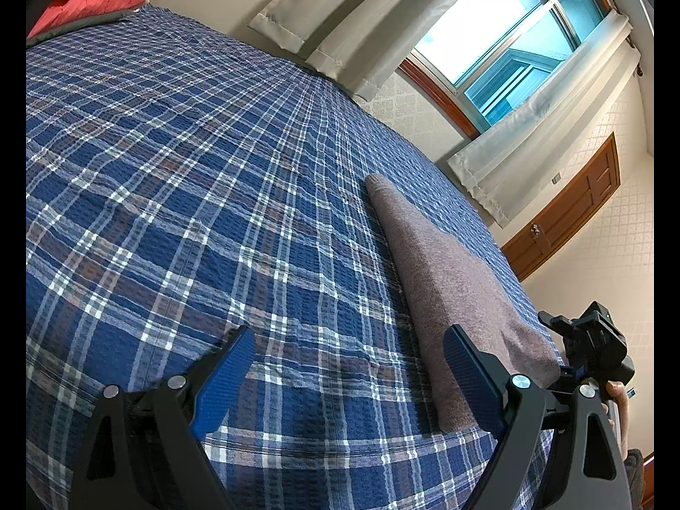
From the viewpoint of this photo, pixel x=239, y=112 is 27.2 centimetres away.
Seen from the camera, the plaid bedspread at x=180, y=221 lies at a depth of 13.1 centimetres.
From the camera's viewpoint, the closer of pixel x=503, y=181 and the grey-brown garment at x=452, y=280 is the grey-brown garment at x=452, y=280.
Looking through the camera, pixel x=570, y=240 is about 195.6 centimetres away.
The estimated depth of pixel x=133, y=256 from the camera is 9.9 centimetres.
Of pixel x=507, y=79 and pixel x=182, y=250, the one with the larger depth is pixel x=507, y=79.
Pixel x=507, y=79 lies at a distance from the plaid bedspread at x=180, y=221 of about 234.1 centimetres.
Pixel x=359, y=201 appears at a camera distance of 31.4 centimetres.
